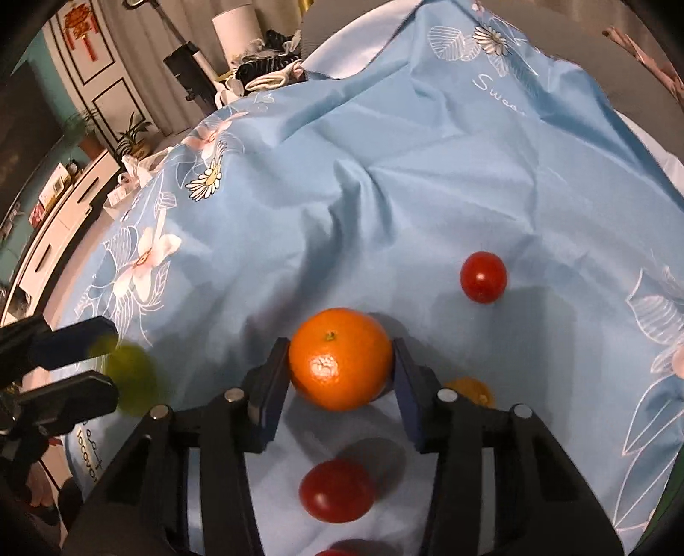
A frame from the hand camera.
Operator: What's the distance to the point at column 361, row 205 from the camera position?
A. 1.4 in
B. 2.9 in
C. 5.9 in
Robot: C
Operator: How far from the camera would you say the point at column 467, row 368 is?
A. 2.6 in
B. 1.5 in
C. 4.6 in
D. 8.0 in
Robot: C
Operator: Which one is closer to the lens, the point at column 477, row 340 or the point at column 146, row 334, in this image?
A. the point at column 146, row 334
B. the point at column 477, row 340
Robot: B
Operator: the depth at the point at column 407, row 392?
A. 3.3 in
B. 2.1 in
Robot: A
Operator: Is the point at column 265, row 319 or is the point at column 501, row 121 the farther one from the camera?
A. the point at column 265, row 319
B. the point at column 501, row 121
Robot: B
